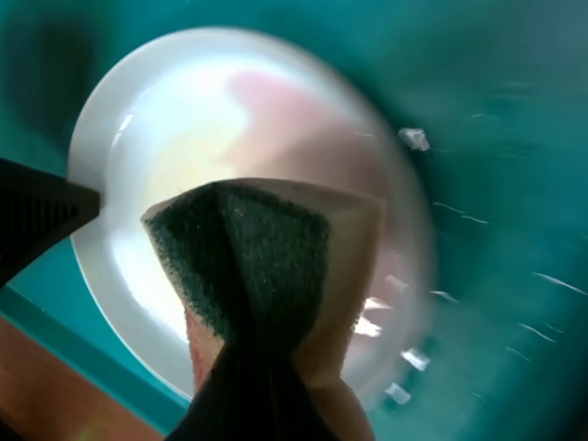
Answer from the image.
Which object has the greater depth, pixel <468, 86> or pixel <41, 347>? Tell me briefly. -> Pixel <41, 347>.
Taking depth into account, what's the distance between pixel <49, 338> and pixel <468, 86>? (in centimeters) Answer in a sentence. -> I'd say 31.0 cm.
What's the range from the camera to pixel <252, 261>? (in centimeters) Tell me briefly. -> About 9.0 cm.
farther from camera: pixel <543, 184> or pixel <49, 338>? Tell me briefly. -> Looks like pixel <49, 338>.
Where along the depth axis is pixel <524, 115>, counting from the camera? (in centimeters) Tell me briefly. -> Maybe 13.8 cm.
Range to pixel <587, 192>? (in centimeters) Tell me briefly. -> Around 13.9 cm.
